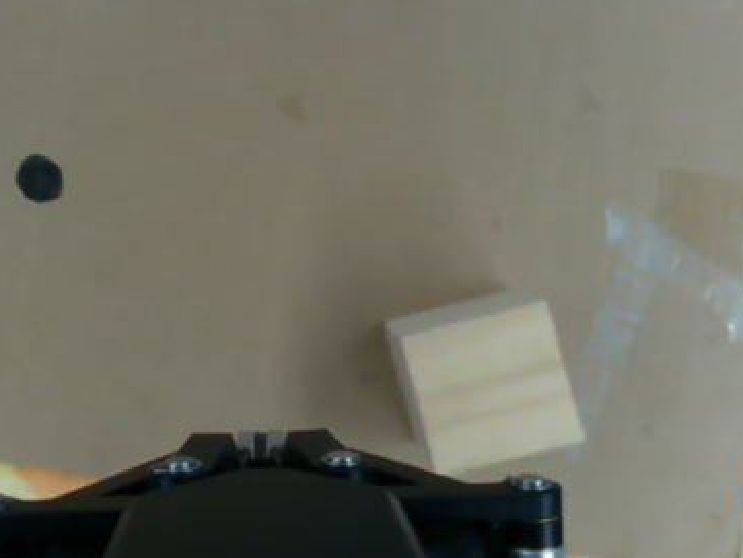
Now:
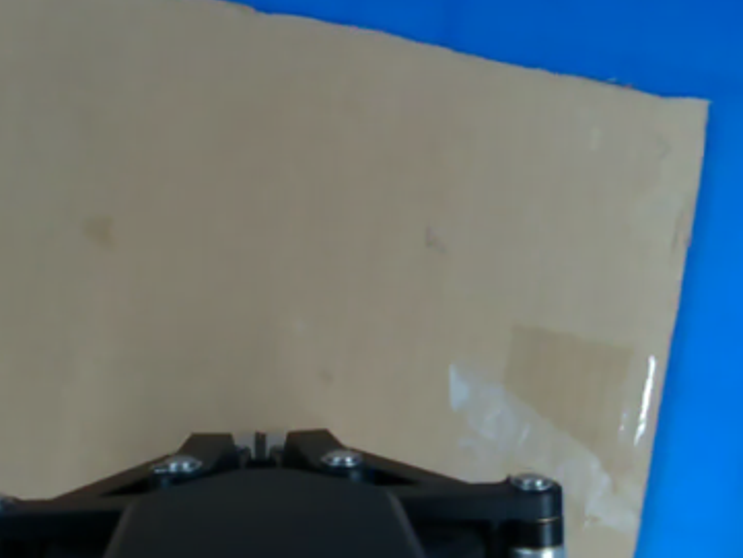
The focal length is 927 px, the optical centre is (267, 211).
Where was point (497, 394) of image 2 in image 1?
[649, 229]
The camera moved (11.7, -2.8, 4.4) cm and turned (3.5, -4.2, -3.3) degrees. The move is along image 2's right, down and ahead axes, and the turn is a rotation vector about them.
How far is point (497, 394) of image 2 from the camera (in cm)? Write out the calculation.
In image 1: (649, 229)
Lens distortion: small
Without the rotation = (649, 229) rotated by (-3.5, 4.2, 3.3) degrees = (729, 312)
Shift in x = 729 - 497 = 232 px
Pixels from centre = 729 - 267 = 462 px
Depth = (focal length * move right - pixels from centre * move ahead) / shift = (927 * 11.7 - 462 * 4.4) / 232 = (10845.9 - 2032.8) / 232 = 8813.1 / 232 = 38.0 cm
